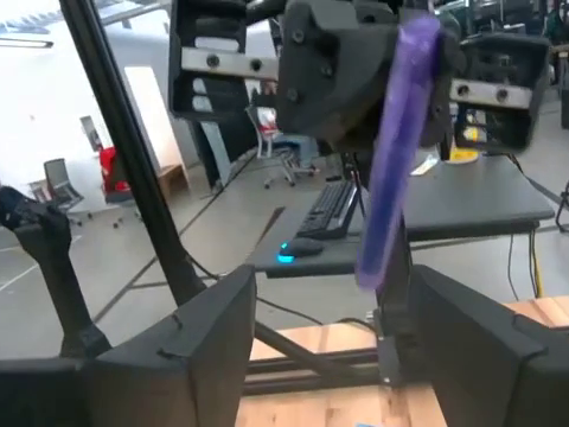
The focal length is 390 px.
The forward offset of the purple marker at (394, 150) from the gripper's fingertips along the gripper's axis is 2.2 cm.
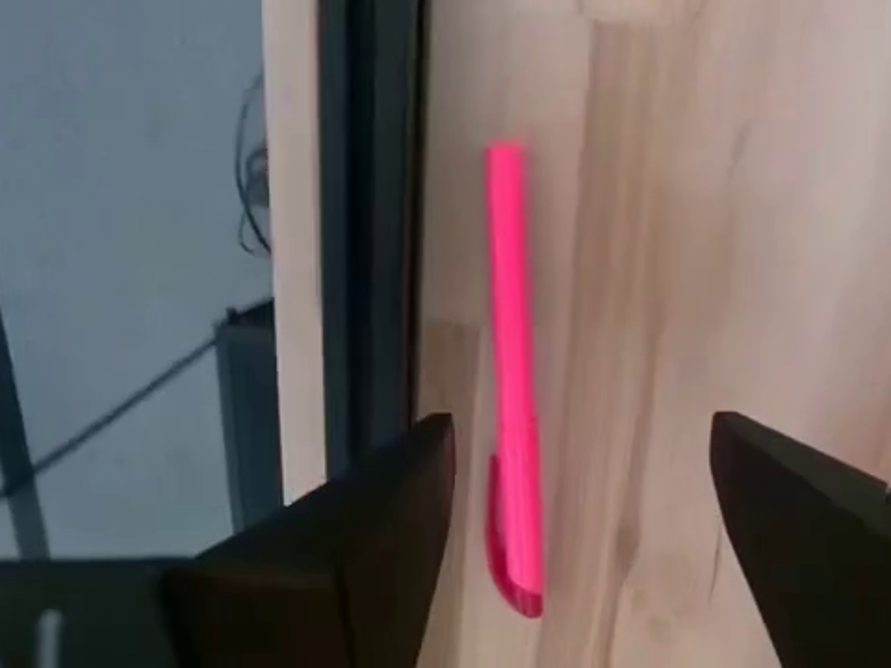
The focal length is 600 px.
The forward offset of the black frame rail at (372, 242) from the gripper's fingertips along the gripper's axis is 4.3 cm.
